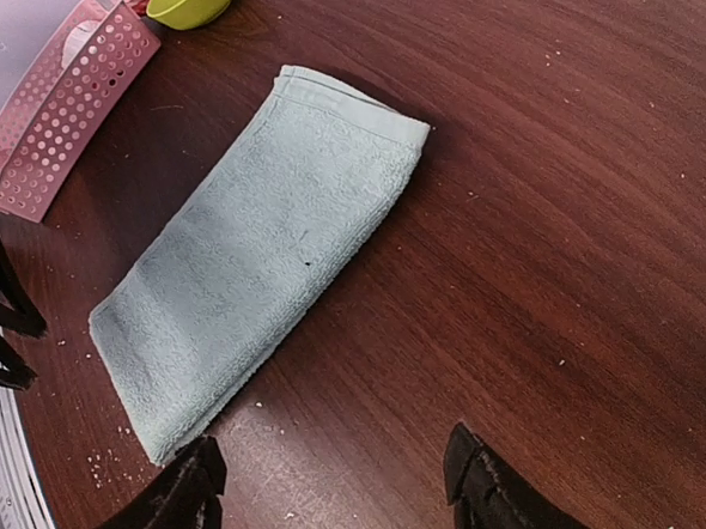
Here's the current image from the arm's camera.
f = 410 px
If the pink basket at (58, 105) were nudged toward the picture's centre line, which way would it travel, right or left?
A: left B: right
B
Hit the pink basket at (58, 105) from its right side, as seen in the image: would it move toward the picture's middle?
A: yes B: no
B
